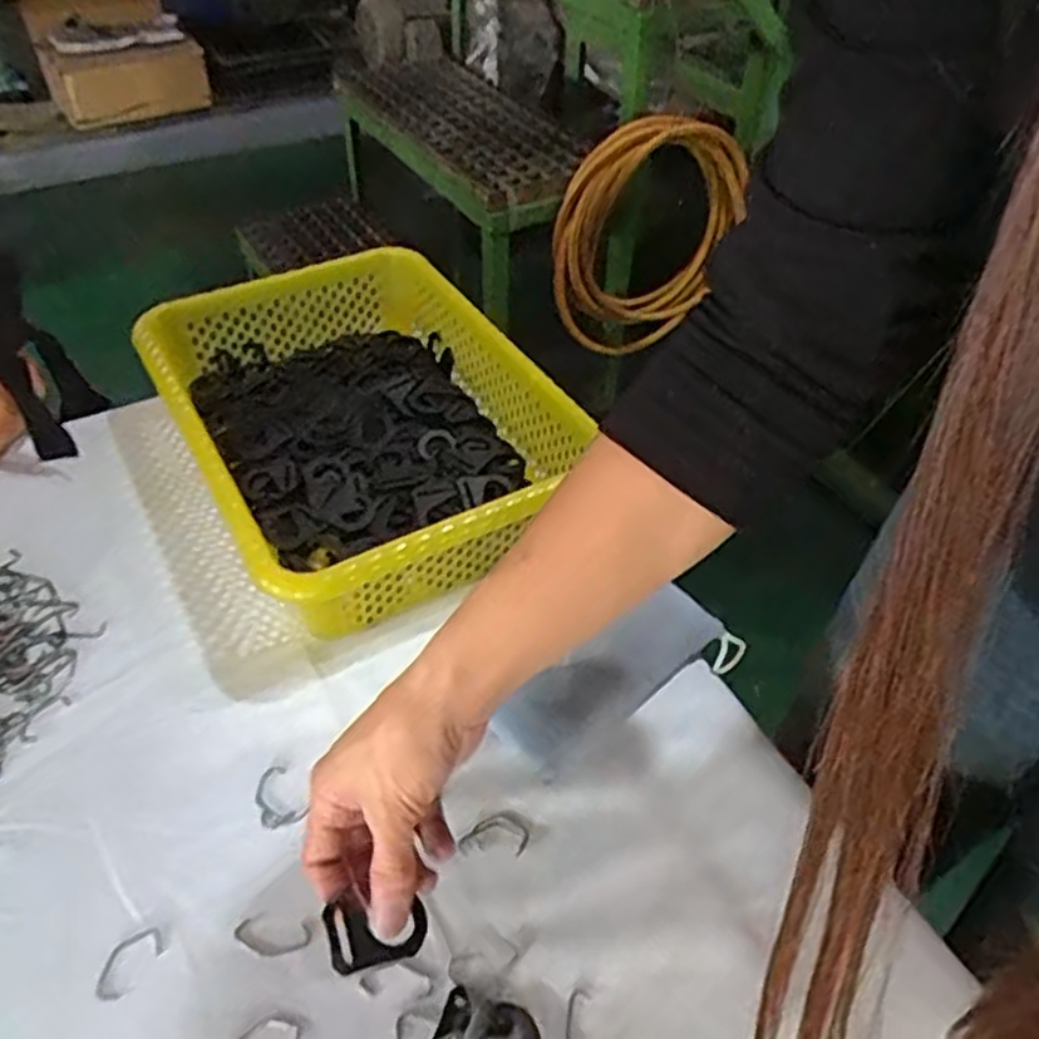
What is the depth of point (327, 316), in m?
0.607
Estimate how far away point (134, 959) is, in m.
0.420
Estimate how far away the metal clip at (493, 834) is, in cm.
46.9
